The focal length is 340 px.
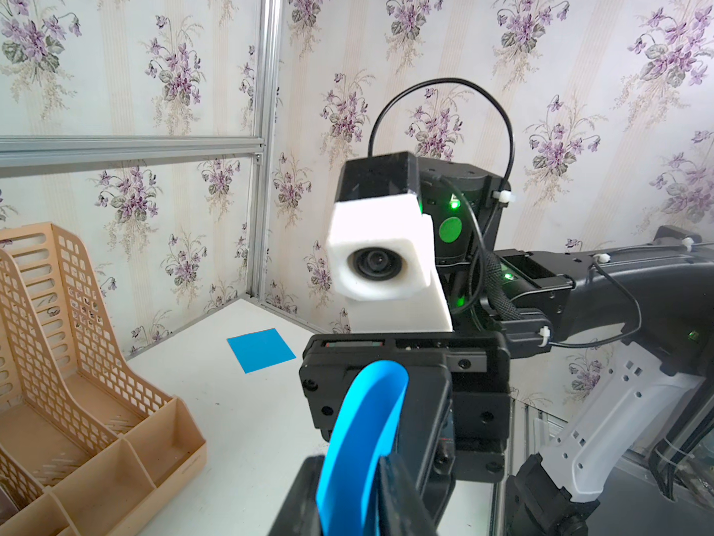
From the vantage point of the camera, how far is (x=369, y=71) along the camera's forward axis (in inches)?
29.44

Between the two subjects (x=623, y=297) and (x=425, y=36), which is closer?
(x=623, y=297)

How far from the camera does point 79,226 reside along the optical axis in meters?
0.569

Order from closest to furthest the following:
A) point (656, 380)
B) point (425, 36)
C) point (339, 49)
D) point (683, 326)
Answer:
point (683, 326) → point (656, 380) → point (425, 36) → point (339, 49)

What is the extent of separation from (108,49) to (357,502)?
707mm

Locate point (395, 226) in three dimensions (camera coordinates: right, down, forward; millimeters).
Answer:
(13, -13, 113)

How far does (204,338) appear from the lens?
2.530 feet

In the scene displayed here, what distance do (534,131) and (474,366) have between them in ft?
2.070

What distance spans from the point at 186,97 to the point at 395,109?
42.5cm

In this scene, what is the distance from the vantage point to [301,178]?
0.883m

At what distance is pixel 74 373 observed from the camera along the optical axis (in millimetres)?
606

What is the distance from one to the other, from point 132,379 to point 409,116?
2.283ft

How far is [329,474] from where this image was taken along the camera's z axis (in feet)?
0.248

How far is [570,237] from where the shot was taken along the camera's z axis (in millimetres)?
668

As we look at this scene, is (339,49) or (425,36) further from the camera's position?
(339,49)

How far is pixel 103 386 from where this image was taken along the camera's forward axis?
1.922 feet

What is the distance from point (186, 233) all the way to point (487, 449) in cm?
76.6

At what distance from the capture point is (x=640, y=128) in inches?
22.99

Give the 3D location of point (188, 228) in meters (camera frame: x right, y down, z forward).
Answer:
(-0.381, -0.082, 0.769)

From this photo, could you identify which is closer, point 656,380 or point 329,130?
point 656,380

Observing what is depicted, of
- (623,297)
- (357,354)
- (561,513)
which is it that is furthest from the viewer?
(561,513)

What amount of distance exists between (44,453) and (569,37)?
103.4cm

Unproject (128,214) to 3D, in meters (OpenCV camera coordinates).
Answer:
(-0.429, -0.093, 0.638)
